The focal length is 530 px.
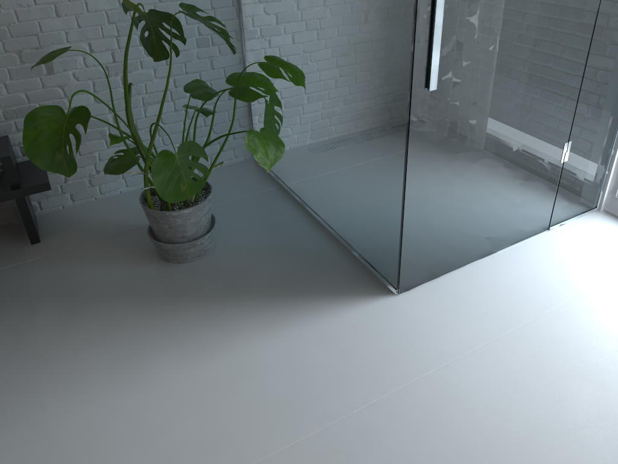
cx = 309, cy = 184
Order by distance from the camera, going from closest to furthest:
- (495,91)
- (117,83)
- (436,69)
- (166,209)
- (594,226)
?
(436,69), (495,91), (166,209), (594,226), (117,83)

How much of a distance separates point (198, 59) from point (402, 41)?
4.64 ft

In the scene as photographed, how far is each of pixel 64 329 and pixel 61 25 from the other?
4.34 feet

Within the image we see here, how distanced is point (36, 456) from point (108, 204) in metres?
1.41

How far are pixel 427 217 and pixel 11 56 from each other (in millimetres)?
1905

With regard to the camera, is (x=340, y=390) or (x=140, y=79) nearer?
(x=340, y=390)

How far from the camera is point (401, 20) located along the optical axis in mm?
1615

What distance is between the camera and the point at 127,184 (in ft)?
9.33

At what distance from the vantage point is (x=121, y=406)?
1.68 metres

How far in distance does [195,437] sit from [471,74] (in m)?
1.42

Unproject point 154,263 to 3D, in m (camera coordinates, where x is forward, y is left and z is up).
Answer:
(2.31, 0.67, -0.34)

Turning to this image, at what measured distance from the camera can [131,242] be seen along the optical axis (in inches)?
96.5

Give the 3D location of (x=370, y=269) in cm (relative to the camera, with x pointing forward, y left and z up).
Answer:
(222, -26, -35)

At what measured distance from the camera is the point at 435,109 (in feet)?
5.73

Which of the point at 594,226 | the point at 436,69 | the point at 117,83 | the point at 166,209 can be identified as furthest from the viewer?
the point at 117,83

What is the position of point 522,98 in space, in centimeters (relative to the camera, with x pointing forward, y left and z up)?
(194, -78, 31)

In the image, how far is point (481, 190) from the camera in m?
2.05

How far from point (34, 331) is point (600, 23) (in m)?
2.39

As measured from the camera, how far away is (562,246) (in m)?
2.32

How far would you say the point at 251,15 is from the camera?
2.63 metres

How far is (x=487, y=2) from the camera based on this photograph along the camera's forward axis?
5.46ft

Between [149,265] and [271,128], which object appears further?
[149,265]

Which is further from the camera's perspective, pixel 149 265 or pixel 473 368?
pixel 149 265
